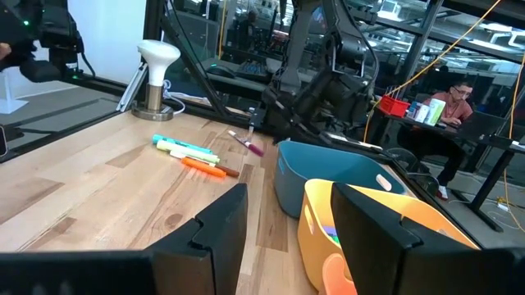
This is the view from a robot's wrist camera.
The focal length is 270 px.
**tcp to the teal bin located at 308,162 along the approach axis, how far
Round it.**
About 0.37 meters, forward only.

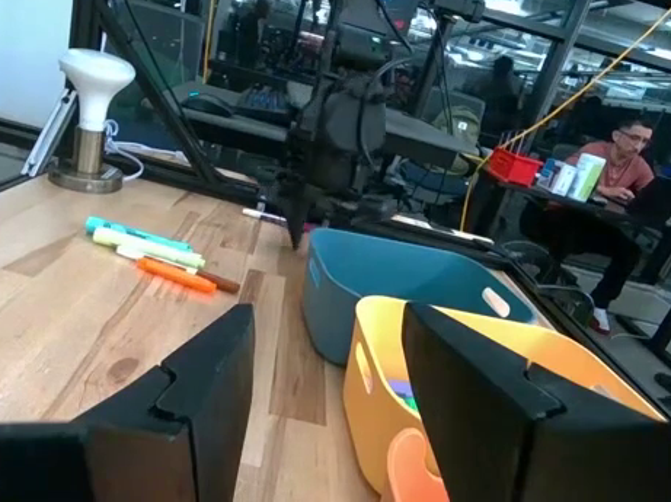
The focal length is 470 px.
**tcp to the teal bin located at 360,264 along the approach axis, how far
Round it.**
About 0.37 meters, forward only.

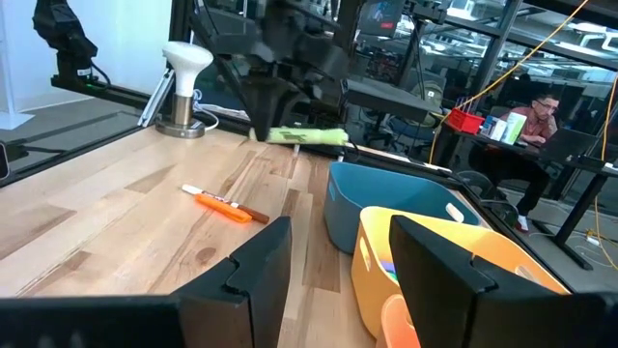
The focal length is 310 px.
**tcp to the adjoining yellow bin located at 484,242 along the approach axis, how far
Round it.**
About 0.24 meters, forward only.

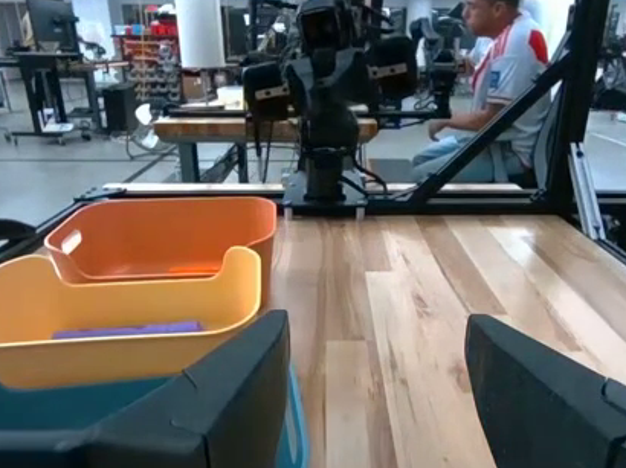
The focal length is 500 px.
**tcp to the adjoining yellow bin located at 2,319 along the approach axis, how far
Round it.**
About 0.23 meters, forward only.

